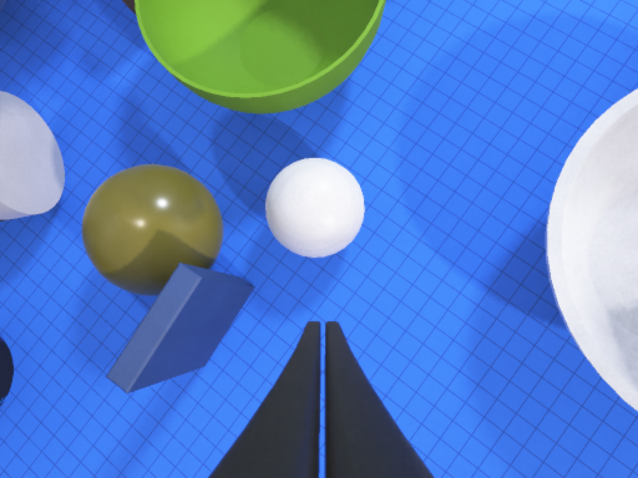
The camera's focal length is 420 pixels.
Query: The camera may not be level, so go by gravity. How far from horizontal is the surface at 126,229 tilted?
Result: 11°.
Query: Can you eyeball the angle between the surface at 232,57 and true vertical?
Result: 56°.
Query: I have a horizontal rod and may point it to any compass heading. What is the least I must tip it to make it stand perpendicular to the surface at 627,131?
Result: 30°.
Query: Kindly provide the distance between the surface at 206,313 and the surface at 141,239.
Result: 1.4 in.
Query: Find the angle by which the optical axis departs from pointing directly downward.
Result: 12°.
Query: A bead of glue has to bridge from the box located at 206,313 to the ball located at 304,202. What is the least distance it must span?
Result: 1.0 in.
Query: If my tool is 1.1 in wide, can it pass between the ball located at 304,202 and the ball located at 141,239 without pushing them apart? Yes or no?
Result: No.
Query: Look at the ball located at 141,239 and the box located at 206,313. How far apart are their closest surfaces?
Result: 0.2 in.
